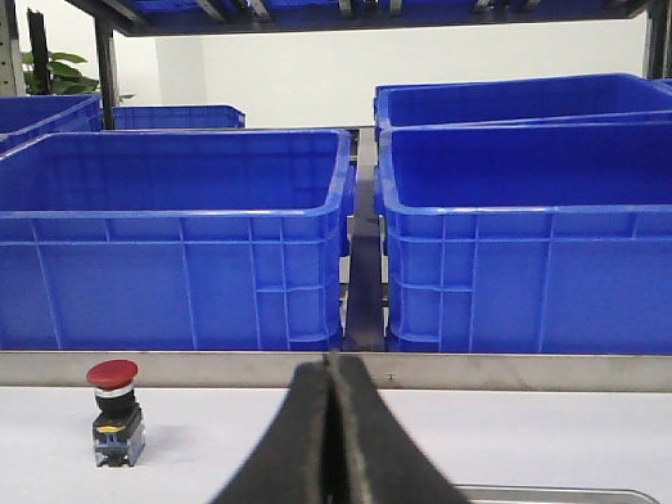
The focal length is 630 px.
<question>How far away from the viewer does point (472, 289) sit?
a. 123.6 cm
b. 57.3 cm</question>
<answer>b</answer>
<question>Is the separation between point (447, 154) and the camera under 33 cm?
a. No
b. Yes</question>
<answer>a</answer>
<question>Depth reading at point (159, 244)?
a. 28.5 cm
b. 57.8 cm
c. 7.0 cm
d. 14.1 cm</question>
<answer>b</answer>
<question>What is the distance between the camera and point (153, 275)?
a. 94.1 cm
b. 37.6 cm
c. 59.5 cm</question>
<answer>c</answer>
<question>What's the distance from my viewpoint to point (594, 247)?
a. 130.1 cm
b. 55.1 cm
c. 84.6 cm
d. 199.9 cm</question>
<answer>b</answer>
<question>What's the range from the camera to point (135, 457)?
a. 33.8 cm
b. 50.4 cm</question>
<answer>b</answer>
